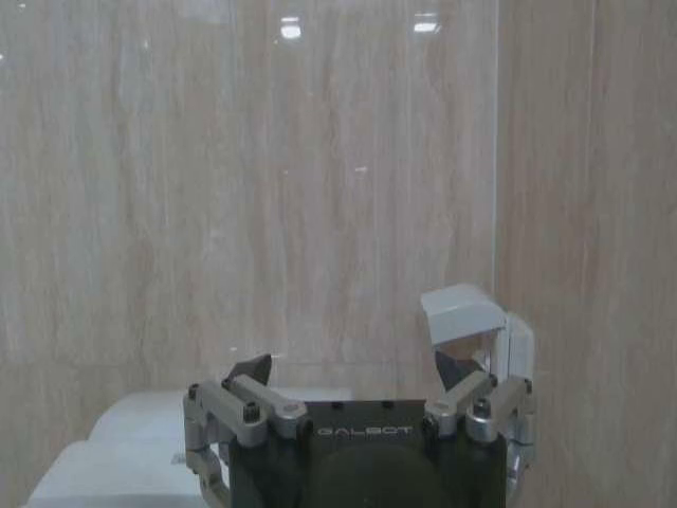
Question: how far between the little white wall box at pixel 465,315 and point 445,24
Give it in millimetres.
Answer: about 384 mm

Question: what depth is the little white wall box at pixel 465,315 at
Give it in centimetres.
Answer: about 51.3 cm

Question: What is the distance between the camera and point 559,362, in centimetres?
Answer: about 44.4 cm

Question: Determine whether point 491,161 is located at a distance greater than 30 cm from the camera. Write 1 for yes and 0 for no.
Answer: 1

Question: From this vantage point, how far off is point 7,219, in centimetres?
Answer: about 67.6 cm

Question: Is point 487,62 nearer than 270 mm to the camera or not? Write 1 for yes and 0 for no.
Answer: 0

